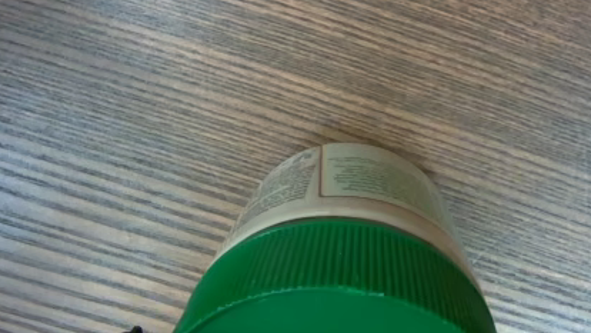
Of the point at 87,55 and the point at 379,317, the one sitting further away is the point at 87,55.
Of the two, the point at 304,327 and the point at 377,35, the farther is the point at 377,35.
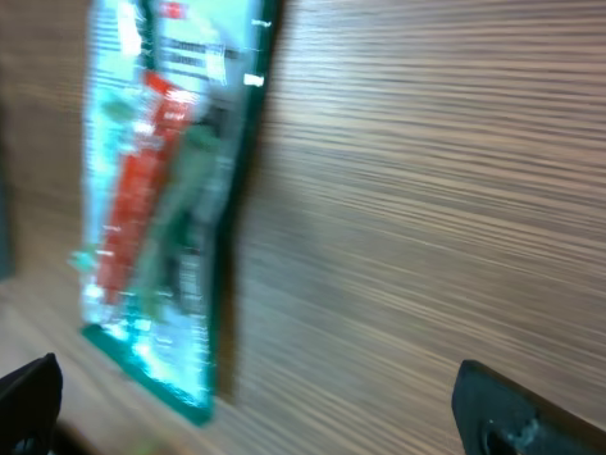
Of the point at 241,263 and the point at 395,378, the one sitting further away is the point at 241,263.
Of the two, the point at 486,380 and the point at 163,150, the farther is the point at 163,150.
